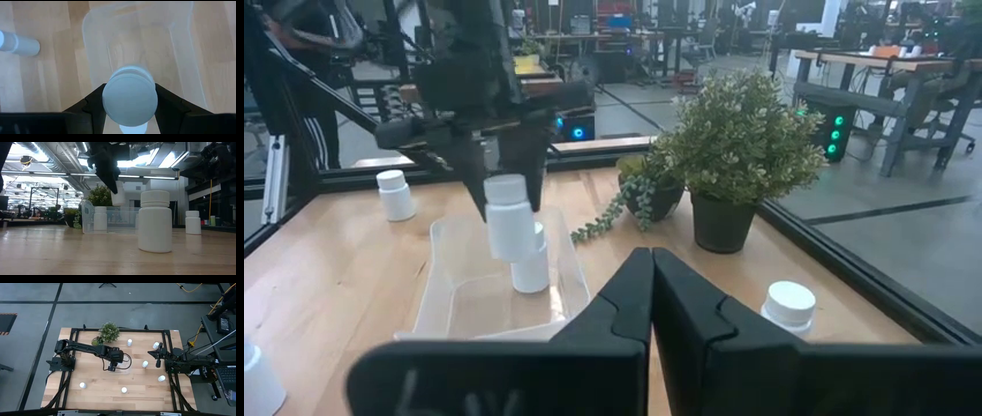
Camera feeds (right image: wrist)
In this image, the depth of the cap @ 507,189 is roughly 0.309 metres.
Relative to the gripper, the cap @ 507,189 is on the left.
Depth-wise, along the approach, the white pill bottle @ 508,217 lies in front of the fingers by 0.196 metres.
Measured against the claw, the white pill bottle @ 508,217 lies left.
